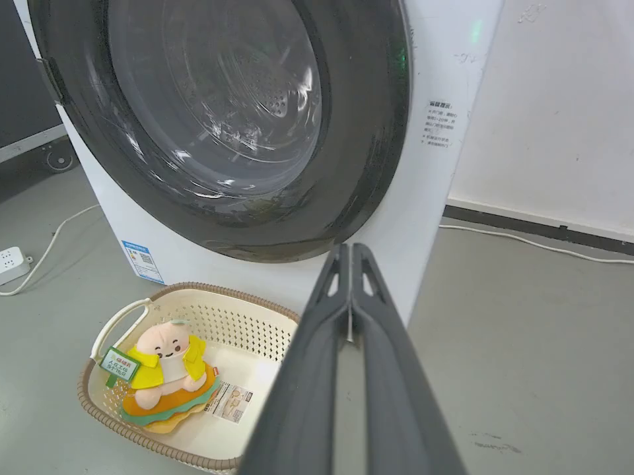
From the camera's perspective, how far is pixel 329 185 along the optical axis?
0.38 metres

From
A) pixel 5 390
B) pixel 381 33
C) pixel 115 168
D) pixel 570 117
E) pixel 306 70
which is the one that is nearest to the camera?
pixel 381 33

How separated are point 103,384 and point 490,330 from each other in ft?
2.34

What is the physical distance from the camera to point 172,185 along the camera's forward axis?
0.50m

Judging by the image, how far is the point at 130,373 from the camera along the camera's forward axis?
48.8 centimetres

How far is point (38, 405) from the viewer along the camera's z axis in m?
0.58

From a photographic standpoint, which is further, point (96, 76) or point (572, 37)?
point (572, 37)

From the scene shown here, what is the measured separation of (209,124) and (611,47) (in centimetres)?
81.1

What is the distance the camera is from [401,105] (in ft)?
0.94

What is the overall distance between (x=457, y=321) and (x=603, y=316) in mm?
354

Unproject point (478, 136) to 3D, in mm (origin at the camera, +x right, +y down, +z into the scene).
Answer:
(417, -262, 805)

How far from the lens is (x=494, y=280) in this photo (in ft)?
2.59

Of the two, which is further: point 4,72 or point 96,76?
point 4,72

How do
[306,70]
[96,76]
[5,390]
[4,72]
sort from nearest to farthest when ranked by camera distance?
[306,70], [96,76], [5,390], [4,72]

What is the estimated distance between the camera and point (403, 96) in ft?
0.93

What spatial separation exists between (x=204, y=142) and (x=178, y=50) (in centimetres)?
12.9

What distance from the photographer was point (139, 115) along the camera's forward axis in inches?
18.99

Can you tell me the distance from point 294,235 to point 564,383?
1.965 ft

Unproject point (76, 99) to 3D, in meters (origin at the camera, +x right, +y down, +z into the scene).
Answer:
(-0.332, -0.191, 0.459)

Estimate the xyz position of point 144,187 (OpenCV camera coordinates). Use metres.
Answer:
(-0.261, -0.076, 0.510)

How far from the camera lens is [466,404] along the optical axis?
1.856 feet

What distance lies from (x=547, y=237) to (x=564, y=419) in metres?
0.53
